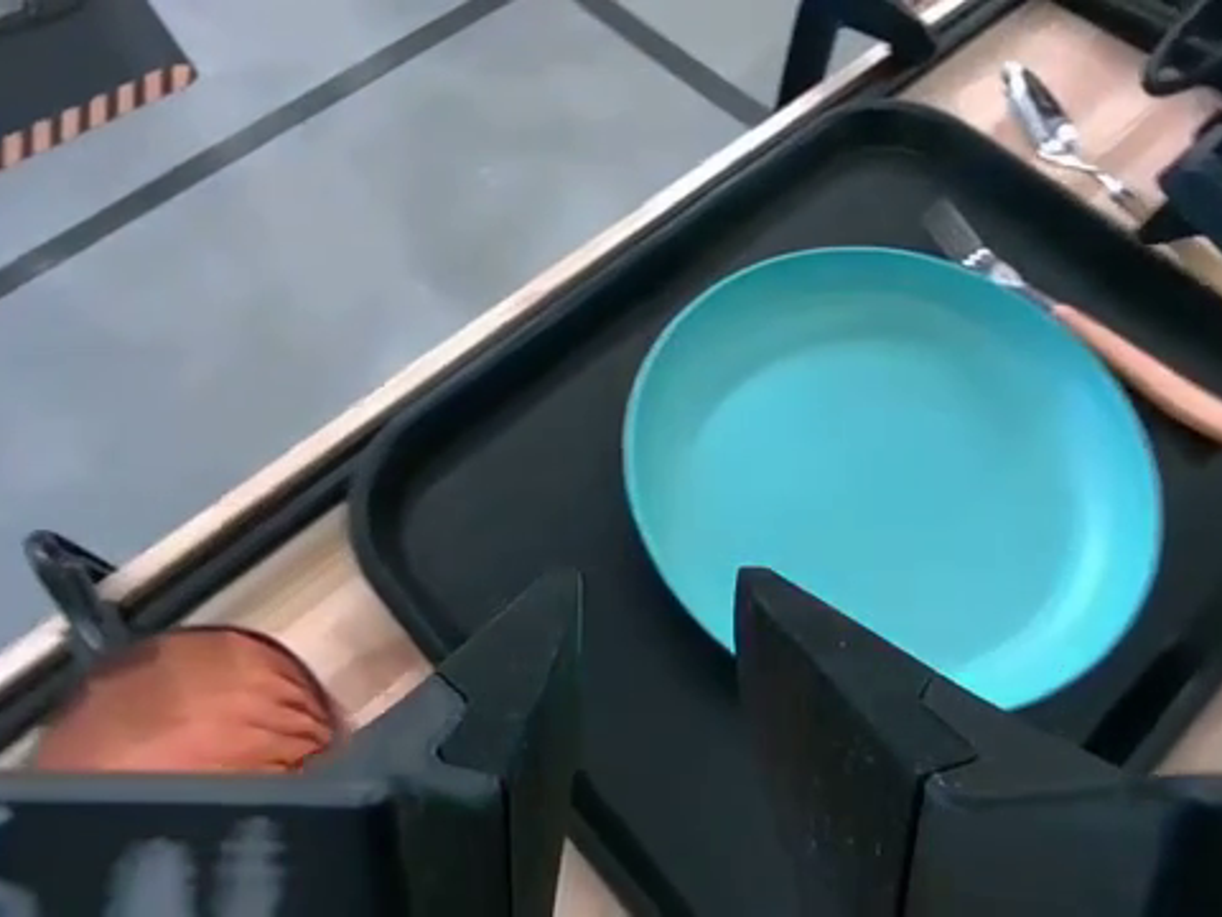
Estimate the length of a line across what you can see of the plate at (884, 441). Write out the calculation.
Real size ~ 25.5 cm
Edge pixels: (630, 409), (1160, 524)
Size in the image = sqrt((1160 - 630)**2 + (524 - 409)**2) = 542 px
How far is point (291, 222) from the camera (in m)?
1.709
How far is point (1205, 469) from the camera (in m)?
0.431
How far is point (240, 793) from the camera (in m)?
0.035
